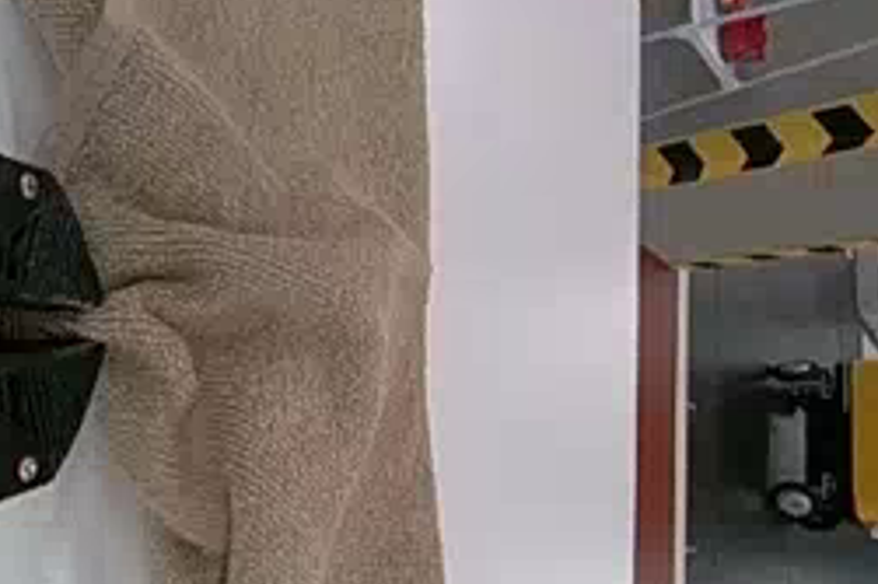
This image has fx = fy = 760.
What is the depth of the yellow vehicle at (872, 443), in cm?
333.2
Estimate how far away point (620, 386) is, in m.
0.47
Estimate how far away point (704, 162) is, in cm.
200.1
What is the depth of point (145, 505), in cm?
23.1
